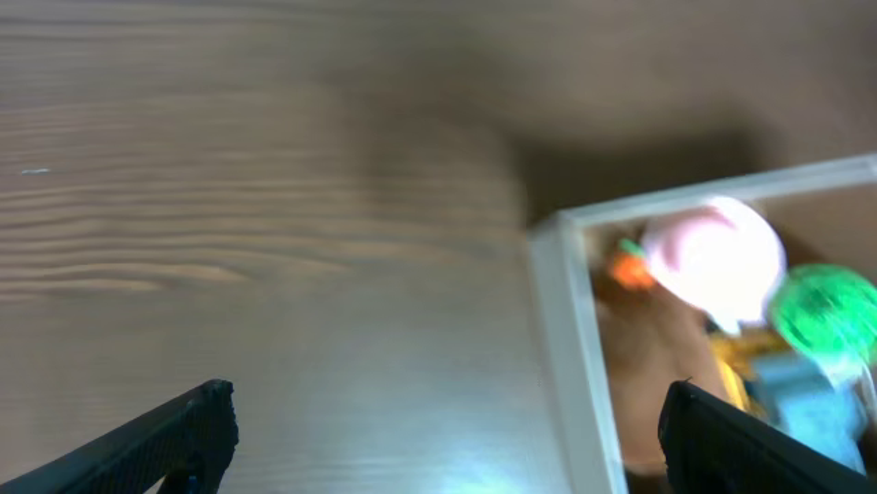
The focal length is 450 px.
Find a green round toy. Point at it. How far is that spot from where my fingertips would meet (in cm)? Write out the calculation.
Where the fingertips would meet: at (437, 405), depth ≈ 9.5 cm
Green round toy: at (824, 303), depth ≈ 25.1 cm
Forward = object depth − fingertip depth = 25.1 − 9.5 = 15.6 cm
Right of the fingertips ≈ 21.9 cm
Down from the fingertips ≈ -0.2 cm
Distance = √(forward² + right² + down²) = √(15.6² + 21.9² + (-0.2)²) = 26.9 cm
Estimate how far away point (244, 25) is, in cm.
33.8
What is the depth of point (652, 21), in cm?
35.0
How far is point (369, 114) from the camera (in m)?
0.33
